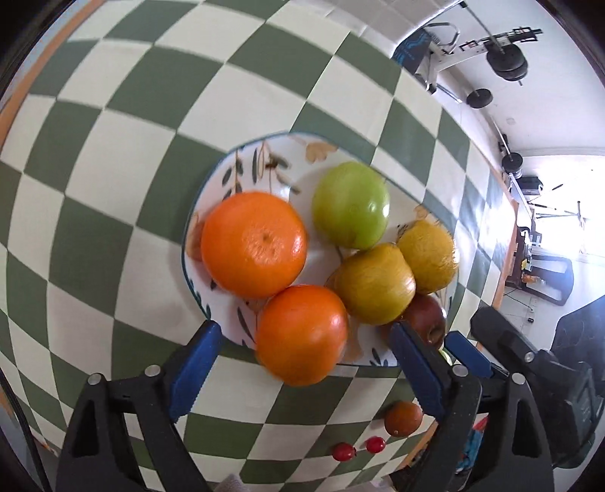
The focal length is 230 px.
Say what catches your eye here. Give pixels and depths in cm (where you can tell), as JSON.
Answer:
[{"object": "checkered table", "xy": [114, 114]}, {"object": "plate", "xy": [265, 159], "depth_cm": 14.5}, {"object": "small orange", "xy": [404, 418], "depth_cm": 23.0}]

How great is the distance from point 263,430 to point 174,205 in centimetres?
23.6

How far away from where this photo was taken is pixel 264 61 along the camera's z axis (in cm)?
14.7

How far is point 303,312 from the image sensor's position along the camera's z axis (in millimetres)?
128

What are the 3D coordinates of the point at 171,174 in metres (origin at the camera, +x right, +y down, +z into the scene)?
(-0.096, -0.059, 0.140)

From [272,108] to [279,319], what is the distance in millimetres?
158

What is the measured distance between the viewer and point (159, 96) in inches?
4.81

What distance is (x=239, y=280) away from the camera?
12.1cm

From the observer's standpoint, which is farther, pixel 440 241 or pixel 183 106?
pixel 440 241

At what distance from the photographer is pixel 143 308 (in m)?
0.144

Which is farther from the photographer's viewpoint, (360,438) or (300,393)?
(360,438)

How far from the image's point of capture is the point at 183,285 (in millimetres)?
154

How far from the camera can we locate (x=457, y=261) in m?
0.174

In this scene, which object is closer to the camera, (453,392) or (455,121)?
(453,392)

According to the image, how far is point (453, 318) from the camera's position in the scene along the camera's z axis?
29.1cm

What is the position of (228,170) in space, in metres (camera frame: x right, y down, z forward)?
(-0.047, -0.054, 0.132)

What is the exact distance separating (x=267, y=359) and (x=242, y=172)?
0.118 meters

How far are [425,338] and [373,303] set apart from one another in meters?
0.069
